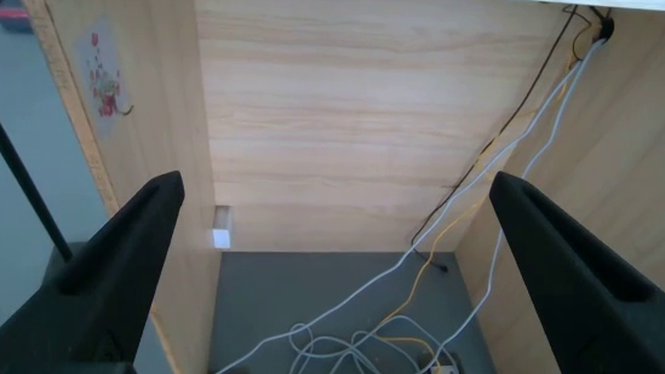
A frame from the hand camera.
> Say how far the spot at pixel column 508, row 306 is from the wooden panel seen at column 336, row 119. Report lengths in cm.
65.0
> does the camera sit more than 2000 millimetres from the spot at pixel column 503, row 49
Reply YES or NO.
NO
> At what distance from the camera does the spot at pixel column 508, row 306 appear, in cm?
106.6
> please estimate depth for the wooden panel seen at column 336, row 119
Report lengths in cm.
92.1
